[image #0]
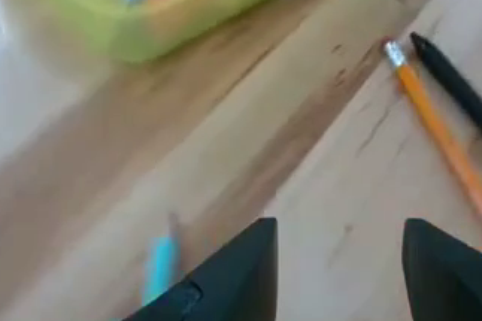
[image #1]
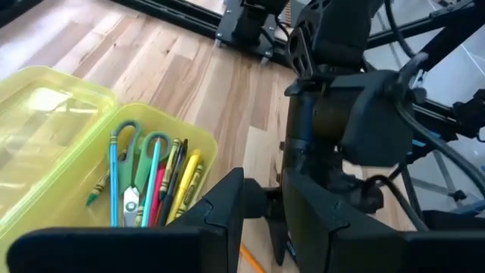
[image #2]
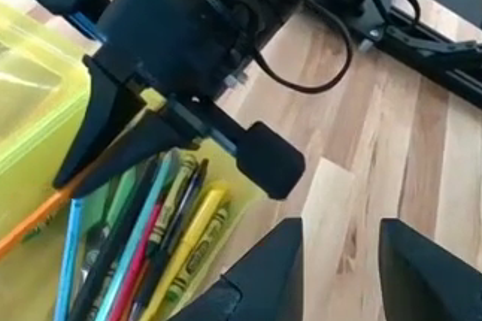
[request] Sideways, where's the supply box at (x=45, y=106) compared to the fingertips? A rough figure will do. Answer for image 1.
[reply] Left: 11 inches
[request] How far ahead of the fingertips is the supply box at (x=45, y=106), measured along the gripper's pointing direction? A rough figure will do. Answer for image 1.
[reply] 8 inches
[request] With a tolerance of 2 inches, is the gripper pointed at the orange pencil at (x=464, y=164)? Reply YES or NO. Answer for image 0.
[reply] NO
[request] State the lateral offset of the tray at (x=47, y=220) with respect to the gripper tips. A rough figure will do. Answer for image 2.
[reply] Left: 7 inches
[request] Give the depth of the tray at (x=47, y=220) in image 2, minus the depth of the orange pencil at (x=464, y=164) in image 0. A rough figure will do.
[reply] 4 inches
